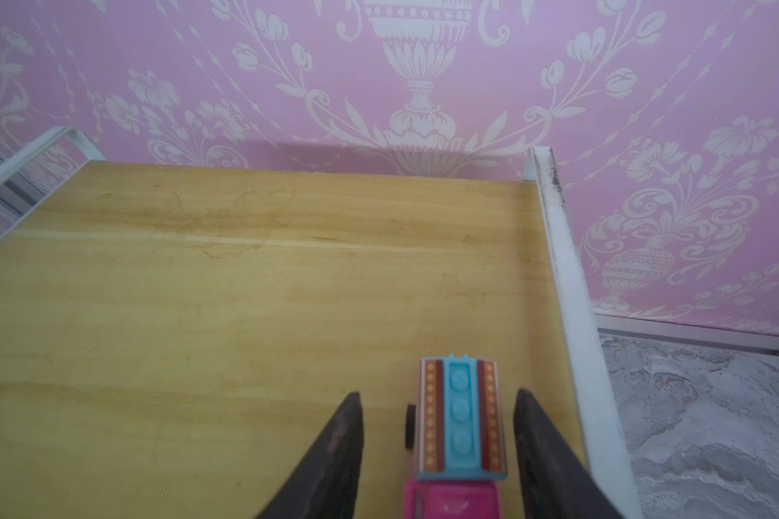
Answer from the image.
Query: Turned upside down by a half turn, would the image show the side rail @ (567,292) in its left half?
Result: yes
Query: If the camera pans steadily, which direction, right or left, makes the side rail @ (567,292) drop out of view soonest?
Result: left
